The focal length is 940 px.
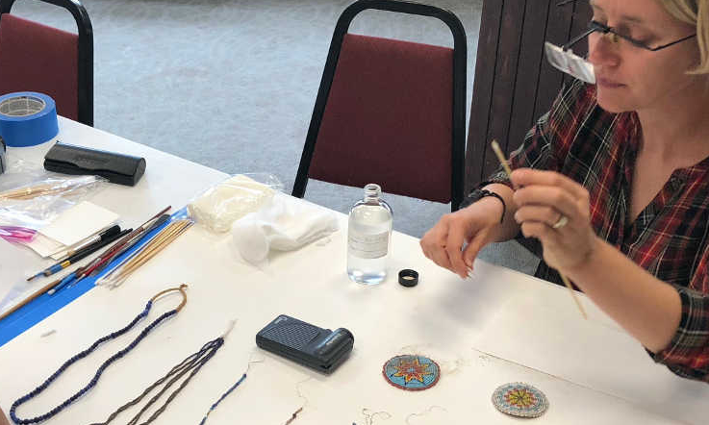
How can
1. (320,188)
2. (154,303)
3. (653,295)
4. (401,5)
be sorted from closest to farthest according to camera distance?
(653,295), (154,303), (401,5), (320,188)

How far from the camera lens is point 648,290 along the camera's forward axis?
1226 millimetres

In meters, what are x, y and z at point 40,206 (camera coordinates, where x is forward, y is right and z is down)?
(1.69, -0.57, -0.01)

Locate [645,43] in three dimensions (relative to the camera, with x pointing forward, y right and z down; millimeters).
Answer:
(1376, 409, -237)

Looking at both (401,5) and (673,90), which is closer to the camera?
(673,90)

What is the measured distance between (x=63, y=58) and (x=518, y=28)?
4.44 feet

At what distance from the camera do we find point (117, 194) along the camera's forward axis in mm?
1755

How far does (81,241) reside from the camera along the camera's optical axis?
5.18ft

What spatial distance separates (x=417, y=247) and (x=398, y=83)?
63 centimetres

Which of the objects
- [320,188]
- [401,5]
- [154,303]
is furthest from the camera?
[320,188]

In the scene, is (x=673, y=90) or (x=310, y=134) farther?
(x=310, y=134)

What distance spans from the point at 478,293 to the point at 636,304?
33cm

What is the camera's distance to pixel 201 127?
148 inches

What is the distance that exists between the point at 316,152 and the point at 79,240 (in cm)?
80

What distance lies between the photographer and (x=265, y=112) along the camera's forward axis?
3.88 meters

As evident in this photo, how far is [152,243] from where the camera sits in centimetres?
160

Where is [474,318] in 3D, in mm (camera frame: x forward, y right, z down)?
(1459, 186, 166)

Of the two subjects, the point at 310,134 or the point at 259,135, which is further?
the point at 259,135

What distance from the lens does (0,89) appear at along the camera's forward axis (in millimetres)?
2313

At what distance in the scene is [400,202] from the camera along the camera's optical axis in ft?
11.0

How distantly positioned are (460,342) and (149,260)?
545 millimetres

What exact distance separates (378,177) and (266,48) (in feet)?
7.60

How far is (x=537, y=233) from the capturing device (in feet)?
3.81
